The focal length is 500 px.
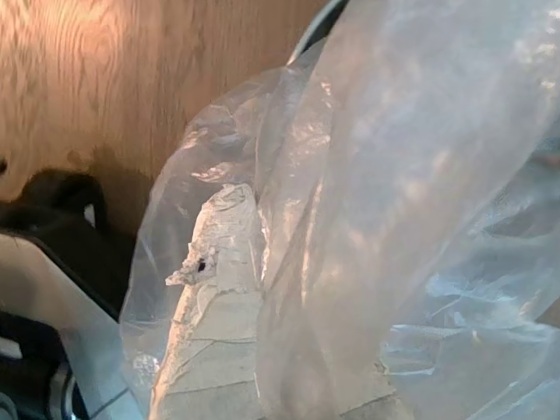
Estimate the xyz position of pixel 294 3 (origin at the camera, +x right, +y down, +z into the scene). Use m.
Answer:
(0.014, -0.235, 0.590)

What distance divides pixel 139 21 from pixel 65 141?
0.726ft

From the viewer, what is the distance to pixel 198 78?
2.123 ft

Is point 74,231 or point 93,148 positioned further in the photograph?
point 93,148

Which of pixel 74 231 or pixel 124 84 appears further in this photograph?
pixel 124 84

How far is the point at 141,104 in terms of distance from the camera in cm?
68.1

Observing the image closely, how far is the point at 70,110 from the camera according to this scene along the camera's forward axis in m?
0.714

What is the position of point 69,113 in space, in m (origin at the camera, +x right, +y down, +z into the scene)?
(-0.312, -0.144, 0.716)

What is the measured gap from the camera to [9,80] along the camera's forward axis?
0.727 meters

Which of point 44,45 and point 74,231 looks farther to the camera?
point 44,45

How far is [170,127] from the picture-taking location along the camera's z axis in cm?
67.9

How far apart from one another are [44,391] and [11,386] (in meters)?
0.050

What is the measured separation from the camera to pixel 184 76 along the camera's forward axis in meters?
0.651

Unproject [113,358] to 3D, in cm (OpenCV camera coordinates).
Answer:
(-17.4, 15.6, 50.0)

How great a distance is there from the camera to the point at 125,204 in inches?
29.16

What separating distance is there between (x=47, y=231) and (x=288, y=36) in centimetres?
35.3

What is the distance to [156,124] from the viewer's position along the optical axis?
684mm

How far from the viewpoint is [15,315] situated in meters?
0.518

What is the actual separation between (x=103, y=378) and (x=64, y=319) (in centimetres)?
7.8

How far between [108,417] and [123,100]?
1.367 ft

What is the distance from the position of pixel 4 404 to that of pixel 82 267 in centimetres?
17.0
